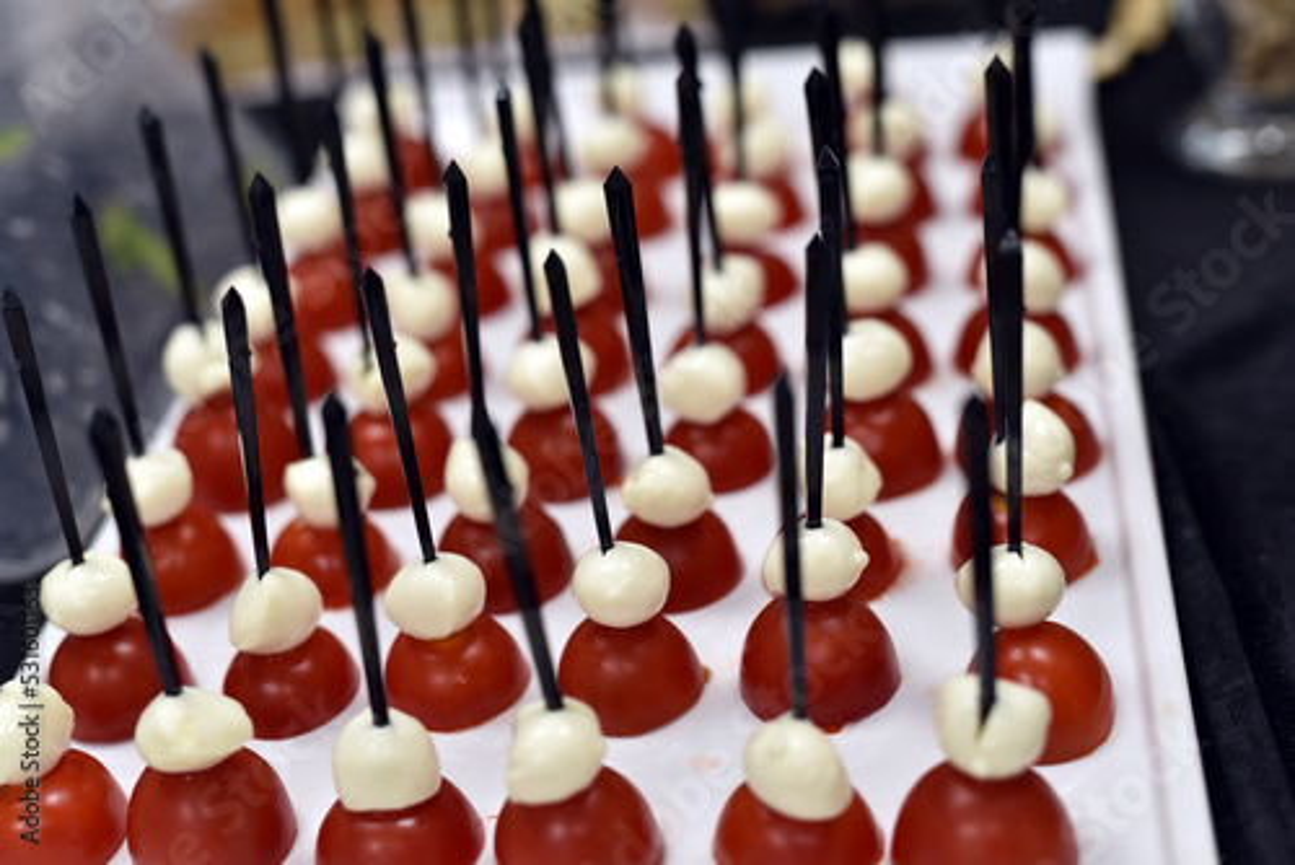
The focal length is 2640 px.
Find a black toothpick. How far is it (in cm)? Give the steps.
Position in the image: (791, 542)
Endpoints: (783, 376), (801, 718)
Apparent size = sqrt((801 - 783)^2 + (718 - 376)^2) = 342 px
Real size: about 5.6 cm
Distance from the camera = focal length * real size / apparent size = 2640 * 5.6 / 342 = 43.2 cm
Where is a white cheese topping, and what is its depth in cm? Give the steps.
Position in the image: (190, 731)
Endpoints: (135, 739), (249, 721)
Apparent size = sqrt((249 - 135)^2 + (739 - 721)^2) = 115 px
Real size: about 2.0 cm
Distance from the camera = focal length * real size / apparent size = 2640 * 2.0 / 115 = 45.9 cm
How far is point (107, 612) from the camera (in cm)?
49.8
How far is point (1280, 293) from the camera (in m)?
0.642
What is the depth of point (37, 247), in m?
0.625
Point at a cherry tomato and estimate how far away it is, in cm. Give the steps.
Position in the image: (827, 664)
Endpoints: (742, 664), (897, 661)
Apparent size = sqrt((897 - 742)^2 + (664 - 661)^2) = 155 px
Real size: about 2.8 cm
Distance from the camera = focal length * real size / apparent size = 2640 * 2.8 / 155 = 47.7 cm
